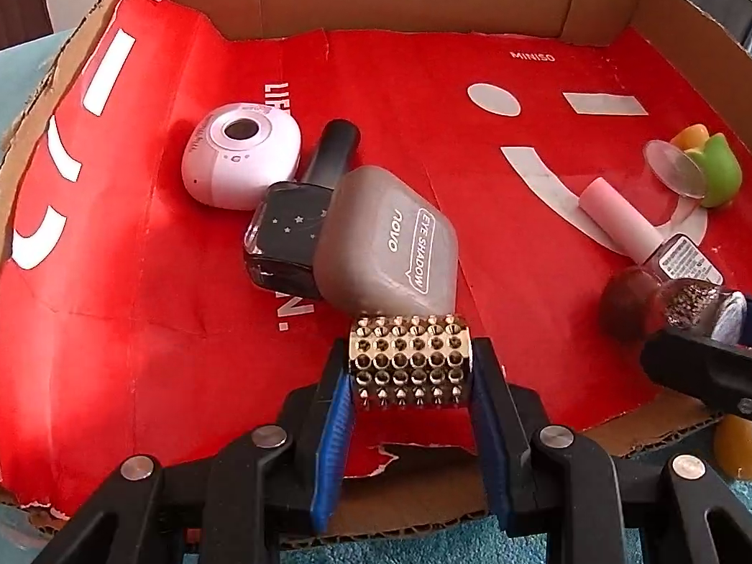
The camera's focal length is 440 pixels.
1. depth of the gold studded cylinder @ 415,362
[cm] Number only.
10.4
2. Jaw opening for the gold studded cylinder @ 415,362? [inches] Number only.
1.2
